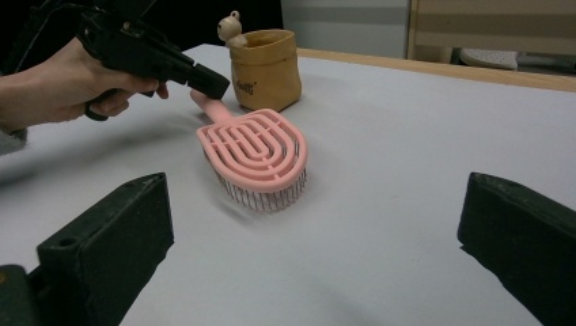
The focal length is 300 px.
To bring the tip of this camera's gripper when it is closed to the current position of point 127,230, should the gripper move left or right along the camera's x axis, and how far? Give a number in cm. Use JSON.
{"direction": "left", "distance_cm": 4.6}

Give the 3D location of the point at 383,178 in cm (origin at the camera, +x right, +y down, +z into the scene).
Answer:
(7.4, 1.2, 22.6)

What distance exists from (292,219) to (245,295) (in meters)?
0.06

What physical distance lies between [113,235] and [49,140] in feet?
1.36

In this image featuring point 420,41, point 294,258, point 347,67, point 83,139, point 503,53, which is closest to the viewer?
point 294,258

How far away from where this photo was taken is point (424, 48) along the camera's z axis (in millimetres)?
1452

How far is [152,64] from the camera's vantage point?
0.27 meters

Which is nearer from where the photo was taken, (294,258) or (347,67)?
(294,258)

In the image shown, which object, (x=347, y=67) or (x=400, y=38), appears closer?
(x=347, y=67)

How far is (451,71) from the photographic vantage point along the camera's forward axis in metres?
0.41

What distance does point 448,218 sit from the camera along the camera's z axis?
0.19 meters

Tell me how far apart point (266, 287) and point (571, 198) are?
0.645ft

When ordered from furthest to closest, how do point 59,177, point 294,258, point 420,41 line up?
point 420,41, point 59,177, point 294,258

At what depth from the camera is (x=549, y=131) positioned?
0.24 meters

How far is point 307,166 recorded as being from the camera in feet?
0.83

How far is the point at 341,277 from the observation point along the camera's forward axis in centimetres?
16.6

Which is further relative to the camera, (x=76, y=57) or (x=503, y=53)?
(x=503, y=53)

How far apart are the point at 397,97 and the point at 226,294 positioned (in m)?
0.27

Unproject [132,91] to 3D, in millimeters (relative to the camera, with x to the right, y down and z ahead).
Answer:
(-153, -70, 291)

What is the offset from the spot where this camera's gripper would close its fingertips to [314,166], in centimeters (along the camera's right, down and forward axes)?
(1.4, -0.3, 14.0)

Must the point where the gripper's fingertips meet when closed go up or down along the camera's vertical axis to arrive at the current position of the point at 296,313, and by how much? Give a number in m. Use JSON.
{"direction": "down", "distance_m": 0.072}

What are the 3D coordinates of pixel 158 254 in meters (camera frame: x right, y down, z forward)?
(-0.036, 0.025, 0.081)

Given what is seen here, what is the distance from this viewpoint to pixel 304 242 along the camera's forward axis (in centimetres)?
18.9

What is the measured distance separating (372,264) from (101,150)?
319 mm

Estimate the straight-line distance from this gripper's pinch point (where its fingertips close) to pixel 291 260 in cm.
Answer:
8.6

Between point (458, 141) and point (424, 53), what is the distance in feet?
4.77

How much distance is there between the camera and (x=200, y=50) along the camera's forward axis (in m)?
0.65
